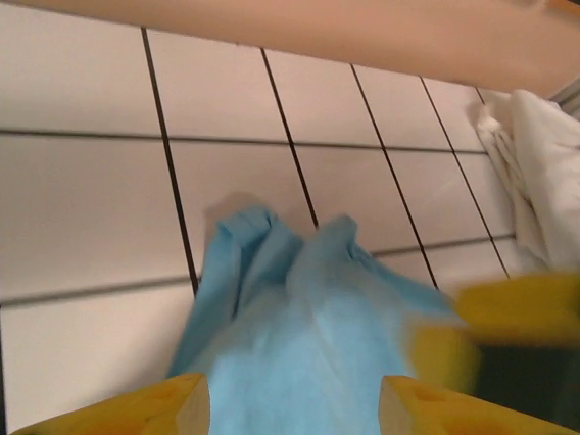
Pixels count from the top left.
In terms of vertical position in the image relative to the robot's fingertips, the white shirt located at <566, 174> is further up.
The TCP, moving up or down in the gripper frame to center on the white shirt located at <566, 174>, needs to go 1.5 inches down.
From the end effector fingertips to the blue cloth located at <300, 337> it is 4.7 inches.
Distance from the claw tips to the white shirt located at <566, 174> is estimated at 16.4 inches.
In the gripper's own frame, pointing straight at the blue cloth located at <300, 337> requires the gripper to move down.
